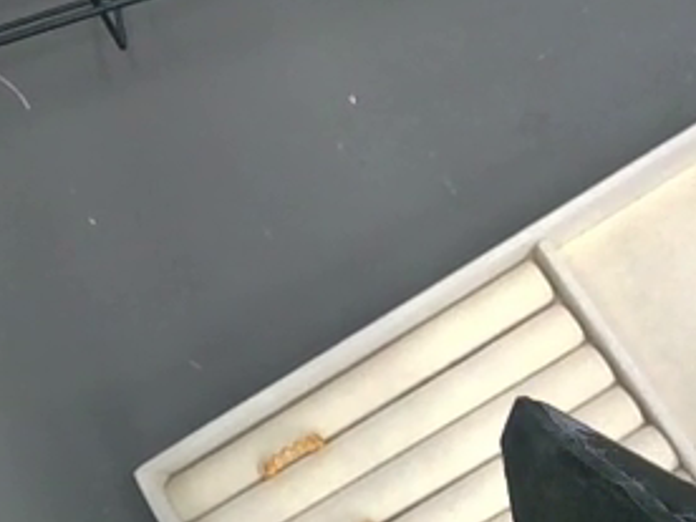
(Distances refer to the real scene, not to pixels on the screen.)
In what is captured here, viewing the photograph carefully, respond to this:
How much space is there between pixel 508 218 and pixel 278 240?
0.079 m

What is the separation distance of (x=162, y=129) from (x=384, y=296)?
10.5cm

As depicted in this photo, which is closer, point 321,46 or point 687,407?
point 687,407

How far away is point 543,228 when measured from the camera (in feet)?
1.029

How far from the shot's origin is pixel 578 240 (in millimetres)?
337

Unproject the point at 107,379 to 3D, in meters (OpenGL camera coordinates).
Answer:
(-0.085, -0.042, -0.338)

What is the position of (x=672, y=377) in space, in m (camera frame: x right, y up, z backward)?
(0.100, -0.037, -0.322)

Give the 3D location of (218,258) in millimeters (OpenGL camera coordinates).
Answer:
(-47, 1, -349)

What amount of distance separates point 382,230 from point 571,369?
0.079m

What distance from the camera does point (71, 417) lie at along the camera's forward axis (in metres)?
0.334

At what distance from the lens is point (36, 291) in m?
0.350

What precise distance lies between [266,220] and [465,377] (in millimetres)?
91

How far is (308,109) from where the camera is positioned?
36.5cm

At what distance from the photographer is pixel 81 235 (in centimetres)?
35.6

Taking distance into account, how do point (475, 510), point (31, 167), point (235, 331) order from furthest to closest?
point (31, 167) → point (235, 331) → point (475, 510)

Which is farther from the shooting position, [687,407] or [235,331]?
[235,331]

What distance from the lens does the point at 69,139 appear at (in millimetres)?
368

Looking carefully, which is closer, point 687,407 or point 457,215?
point 687,407

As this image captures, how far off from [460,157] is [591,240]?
0.175ft

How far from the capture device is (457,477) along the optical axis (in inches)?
12.10

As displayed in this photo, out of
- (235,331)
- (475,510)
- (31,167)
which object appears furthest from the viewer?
(31,167)

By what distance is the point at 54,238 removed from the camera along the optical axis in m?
0.356

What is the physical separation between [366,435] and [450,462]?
2.7 centimetres
